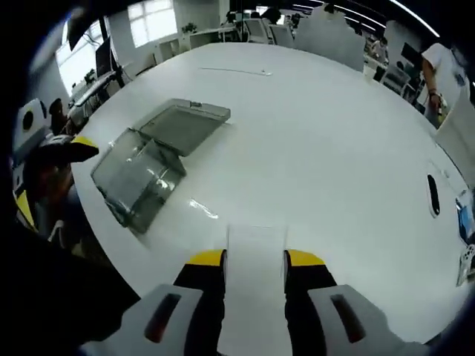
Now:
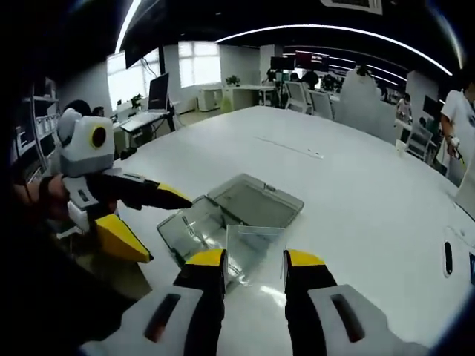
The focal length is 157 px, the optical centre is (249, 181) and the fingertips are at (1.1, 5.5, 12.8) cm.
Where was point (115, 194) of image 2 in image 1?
[45, 164]
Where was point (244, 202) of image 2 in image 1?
[172, 126]
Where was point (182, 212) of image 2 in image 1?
[110, 151]
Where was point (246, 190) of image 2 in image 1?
[175, 114]
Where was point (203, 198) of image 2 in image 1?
[129, 131]
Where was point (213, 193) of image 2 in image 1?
[139, 124]
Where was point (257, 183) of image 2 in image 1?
[184, 104]
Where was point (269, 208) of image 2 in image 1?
[197, 126]
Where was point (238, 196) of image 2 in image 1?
[164, 120]
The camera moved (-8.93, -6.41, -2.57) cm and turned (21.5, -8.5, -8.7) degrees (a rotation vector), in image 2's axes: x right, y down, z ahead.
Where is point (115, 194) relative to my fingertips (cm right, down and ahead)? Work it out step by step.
In image 1: (45, 164)
Lens distortion: too large to triangulate
Depth by eye ~ 14.5 cm
Right of the camera ~ -17.2 cm
Down from the camera ~ 1.7 cm
From the fingertips = (right, down, depth) - fingertips = (-17.2, 1.7, 14.5) - (1.1, 5.5, 12.8) = (-18.3, -3.8, 1.7) cm
Between the fingers? no
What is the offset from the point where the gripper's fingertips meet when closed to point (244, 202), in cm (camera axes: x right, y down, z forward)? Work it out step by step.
In image 1: (172, 126)
Lens distortion: too large to triangulate
Depth by eye ~ 32.1 cm
Right of the camera = (x - centre x) * depth / focal length = (244 - 249) * 32.1 / 157 = -1.0 cm
Down from the camera = (y - centre y) * depth / focal length = (202 - 181) * 32.1 / 157 = 4.3 cm
From the fingertips = (right, down, depth) - fingertips = (-1.0, 4.3, 32.1) - (1.1, 5.5, 12.8) = (-2.1, -1.2, 19.3) cm
Between the fingers? no
